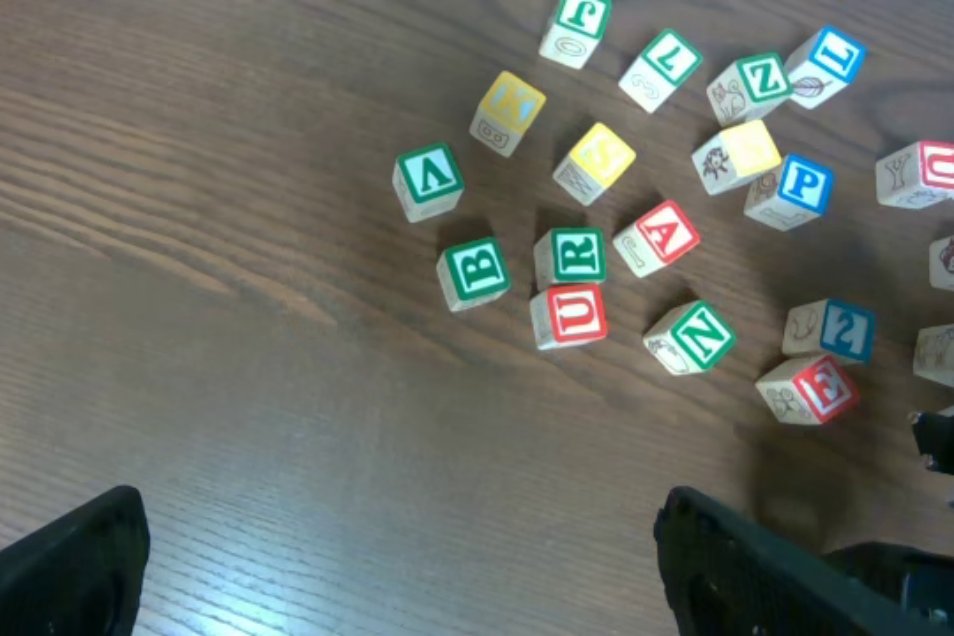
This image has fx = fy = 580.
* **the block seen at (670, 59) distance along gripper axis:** 12in
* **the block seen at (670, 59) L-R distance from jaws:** right by 6in
